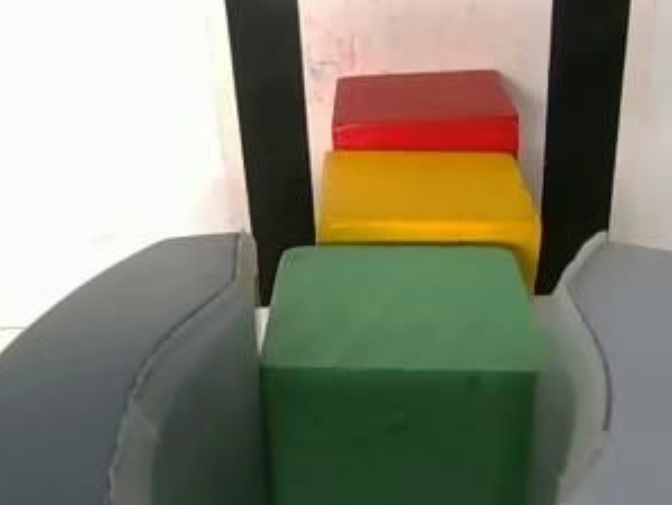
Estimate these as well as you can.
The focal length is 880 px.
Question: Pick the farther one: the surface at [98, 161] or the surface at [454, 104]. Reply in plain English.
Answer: Ranking the surface at [98, 161] and the surface at [454, 104] by depth, the farther comes out as the surface at [98, 161].

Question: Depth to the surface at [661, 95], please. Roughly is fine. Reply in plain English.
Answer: In this image, the depth of the surface at [661, 95] is roughly 23 centimeters.

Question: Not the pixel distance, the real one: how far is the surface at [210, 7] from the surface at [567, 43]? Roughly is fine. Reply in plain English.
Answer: A straight line from the surface at [210, 7] to the surface at [567, 43] would be 9 centimeters long.

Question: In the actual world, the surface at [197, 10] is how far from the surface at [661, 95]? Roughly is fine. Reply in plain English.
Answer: Between the surface at [197, 10] and the surface at [661, 95], the distance is 12 centimeters.

